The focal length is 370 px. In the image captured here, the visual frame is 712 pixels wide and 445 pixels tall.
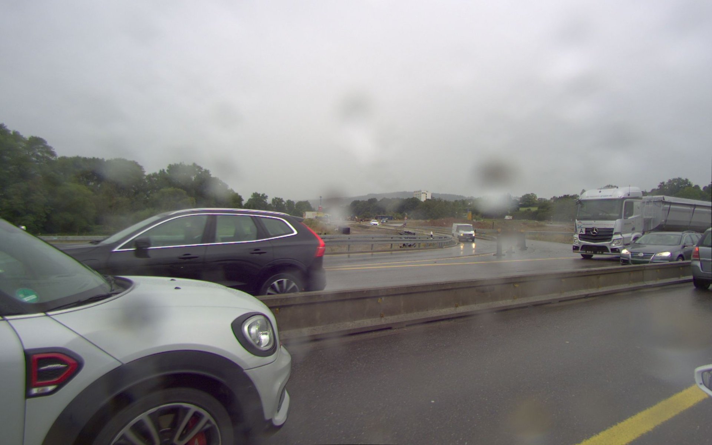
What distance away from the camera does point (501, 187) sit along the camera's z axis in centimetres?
2305

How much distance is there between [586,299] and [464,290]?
11.6 ft

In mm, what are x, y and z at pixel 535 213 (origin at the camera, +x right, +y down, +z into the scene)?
(10854, -693, 22381)

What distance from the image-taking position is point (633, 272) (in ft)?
31.0

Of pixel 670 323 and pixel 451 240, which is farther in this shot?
pixel 451 240

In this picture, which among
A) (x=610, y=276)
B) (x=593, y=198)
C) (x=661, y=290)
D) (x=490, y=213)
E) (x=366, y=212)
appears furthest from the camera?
(x=490, y=213)

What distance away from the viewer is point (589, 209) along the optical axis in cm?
1875

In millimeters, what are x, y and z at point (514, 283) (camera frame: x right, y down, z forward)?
(2892, 1037, 6760)

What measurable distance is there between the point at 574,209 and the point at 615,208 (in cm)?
181

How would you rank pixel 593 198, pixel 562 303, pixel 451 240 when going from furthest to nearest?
pixel 451 240 → pixel 593 198 → pixel 562 303

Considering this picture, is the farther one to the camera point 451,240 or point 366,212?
point 451,240

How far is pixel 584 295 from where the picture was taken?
7.76 meters

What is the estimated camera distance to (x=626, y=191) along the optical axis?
59.0 ft

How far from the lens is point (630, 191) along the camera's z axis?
1796 centimetres

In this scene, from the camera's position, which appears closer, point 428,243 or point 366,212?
point 366,212

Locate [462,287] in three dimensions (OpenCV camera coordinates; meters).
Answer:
(1.74, 1.00, 6.12)

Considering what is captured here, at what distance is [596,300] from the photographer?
26.9 ft

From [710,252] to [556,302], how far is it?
465 centimetres

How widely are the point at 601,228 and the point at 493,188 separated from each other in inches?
259

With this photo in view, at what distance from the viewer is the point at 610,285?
28.4 feet

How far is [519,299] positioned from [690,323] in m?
5.56

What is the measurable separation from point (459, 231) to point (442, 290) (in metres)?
40.5

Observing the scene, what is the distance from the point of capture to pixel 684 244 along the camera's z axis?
9.04 meters
